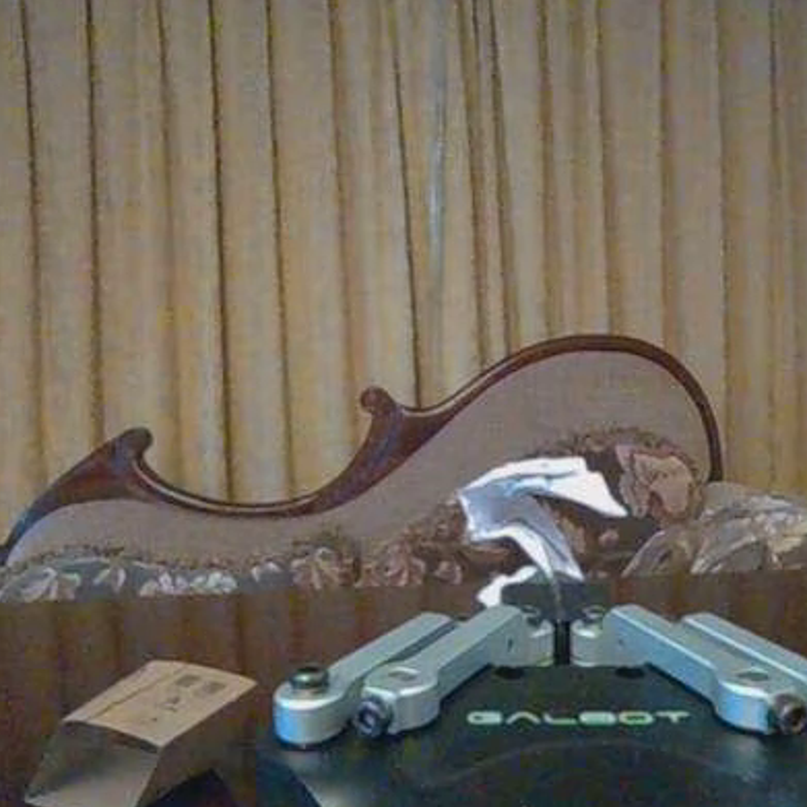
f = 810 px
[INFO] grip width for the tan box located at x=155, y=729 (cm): 5.3
